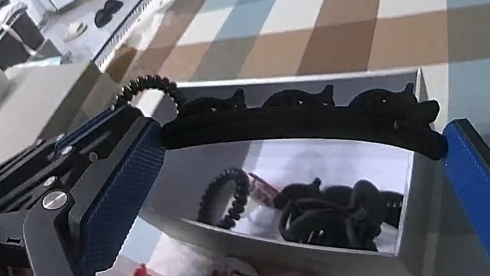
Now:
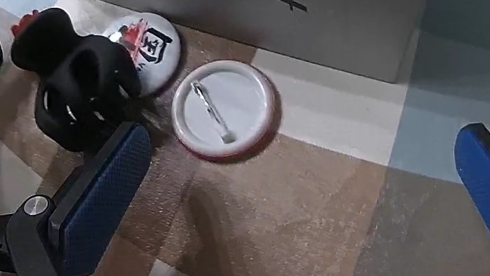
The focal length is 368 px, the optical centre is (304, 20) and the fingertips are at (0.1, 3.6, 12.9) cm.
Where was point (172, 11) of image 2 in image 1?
[248, 257]
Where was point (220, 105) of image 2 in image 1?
out of view
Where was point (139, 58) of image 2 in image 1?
out of view
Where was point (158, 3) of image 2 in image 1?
[236, 253]
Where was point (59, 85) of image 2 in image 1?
out of view
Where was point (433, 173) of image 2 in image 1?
out of view
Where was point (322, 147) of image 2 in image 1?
out of view
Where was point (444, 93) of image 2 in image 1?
out of view
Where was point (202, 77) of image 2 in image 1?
out of view
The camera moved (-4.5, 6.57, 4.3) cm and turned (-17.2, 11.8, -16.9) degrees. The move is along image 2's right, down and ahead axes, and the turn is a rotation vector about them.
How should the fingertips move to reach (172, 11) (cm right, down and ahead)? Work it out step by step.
In image 1: (248, 257)
Lens distortion: too large to triangulate
Depth ≈ 15.6 cm
Right of the camera ≈ -5.9 cm
Down from the camera ≈ -0.4 cm
Offset = (right, down, depth) - fingertips = (-5.9, -0.4, 15.6) - (0.1, 3.6, 12.9) = (-6.0, -4.0, 2.7) cm
If I closed now, would that point be between the fingertips? no
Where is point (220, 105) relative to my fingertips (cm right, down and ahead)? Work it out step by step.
In image 1: out of view, so can't triangulate
Depth ≈ 13.7 cm
Right of the camera ≈ -3.3 cm
Down from the camera ≈ 3.3 cm
Offset = (right, down, depth) - fingertips = (-3.3, 3.3, 13.7) - (0.1, 3.6, 12.9) = (-3.4, -0.3, 0.8) cm
If I closed now, would that point be between the fingertips? maybe
